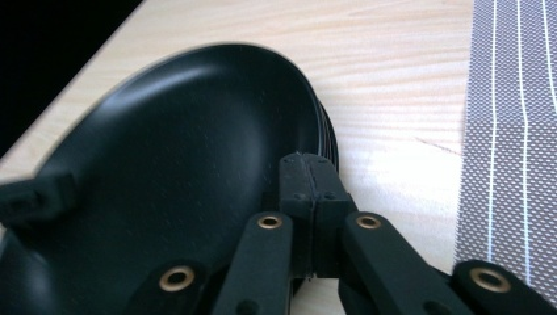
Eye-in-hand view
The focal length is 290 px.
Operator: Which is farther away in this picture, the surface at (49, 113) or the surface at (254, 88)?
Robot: The surface at (49, 113).
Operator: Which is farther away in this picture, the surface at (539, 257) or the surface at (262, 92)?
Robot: The surface at (262, 92).
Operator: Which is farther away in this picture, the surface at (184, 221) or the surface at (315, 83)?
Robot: The surface at (315, 83).
